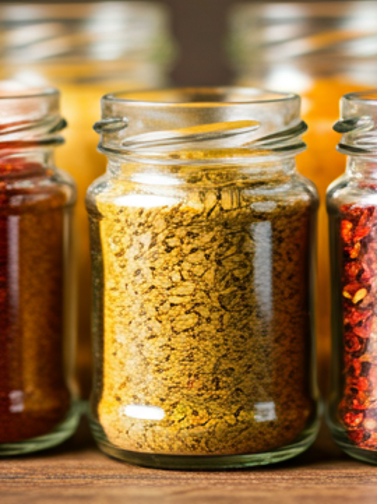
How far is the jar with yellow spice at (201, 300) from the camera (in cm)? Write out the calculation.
Opposite edges: (203, 87), (201, 468)
Physical size ≈ 8.4 cm
Apparent size = sqrt((203 - 201)^2 + (468 - 87)^2) = 381 px
Focal length ≈ 2340 px
Depth = focal length * physical size / apparent size = 2340 * 8.4 / 381 = 51.6 cm
